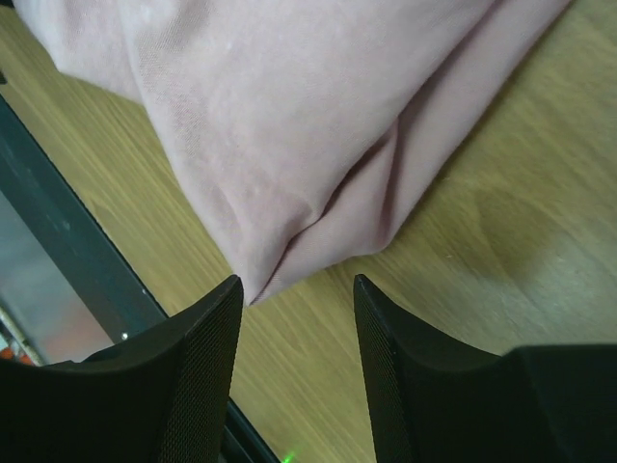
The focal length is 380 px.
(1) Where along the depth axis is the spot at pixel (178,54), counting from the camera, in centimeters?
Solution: The estimated depth of the spot at pixel (178,54) from the camera is 14.8 centimeters.
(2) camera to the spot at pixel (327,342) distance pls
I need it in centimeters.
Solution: The distance from the camera to the spot at pixel (327,342) is 21.6 centimeters.
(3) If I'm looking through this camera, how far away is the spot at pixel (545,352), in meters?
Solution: From the viewpoint of this photo, the spot at pixel (545,352) is 0.033 meters away.
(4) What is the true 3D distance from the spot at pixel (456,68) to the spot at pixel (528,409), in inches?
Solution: The estimated distance from the spot at pixel (528,409) to the spot at pixel (456,68) is 4.2 inches.
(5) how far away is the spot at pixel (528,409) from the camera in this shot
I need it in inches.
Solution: Measured from the camera, the spot at pixel (528,409) is 1.4 inches away.
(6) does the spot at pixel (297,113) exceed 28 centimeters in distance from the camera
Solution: No.
